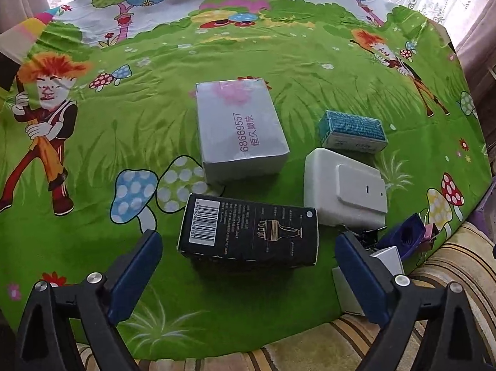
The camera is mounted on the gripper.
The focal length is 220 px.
Q1. I'd like to know the width of the black box at pixel (x=249, y=231). I need it in centimeters.
A1. 3.8 cm or so.

Q2. the depth at the black box at pixel (x=249, y=231), in centimeters?
A2. I'd estimate 12.7 cm.

Q3. Give me the direct distance from the small silver box at pixel (x=389, y=258) to the black box at pixel (x=249, y=231). I need it in centimeters.
A3. Best guess: 10.3 cm.

Q4. Along the viewing direction, how far away is the small silver box at pixel (x=389, y=258), in centimeters?
A4. The depth is 12.5 cm.

